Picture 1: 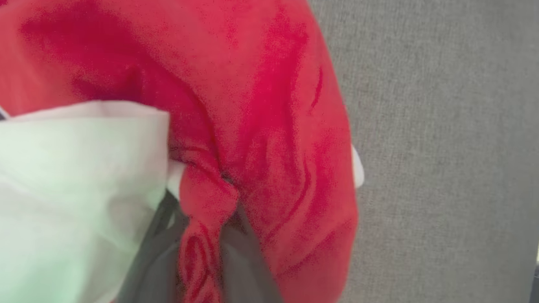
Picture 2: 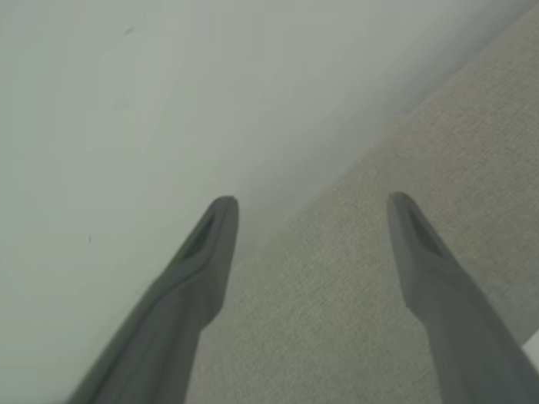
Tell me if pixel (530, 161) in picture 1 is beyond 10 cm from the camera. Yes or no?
Yes.
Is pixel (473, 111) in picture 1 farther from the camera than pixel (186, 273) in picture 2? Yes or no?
Yes.
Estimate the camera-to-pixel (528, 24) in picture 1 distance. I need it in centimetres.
22
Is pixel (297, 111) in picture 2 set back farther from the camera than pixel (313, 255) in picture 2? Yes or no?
Yes.
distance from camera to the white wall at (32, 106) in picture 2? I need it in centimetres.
34
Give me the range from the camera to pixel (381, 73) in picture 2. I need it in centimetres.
40
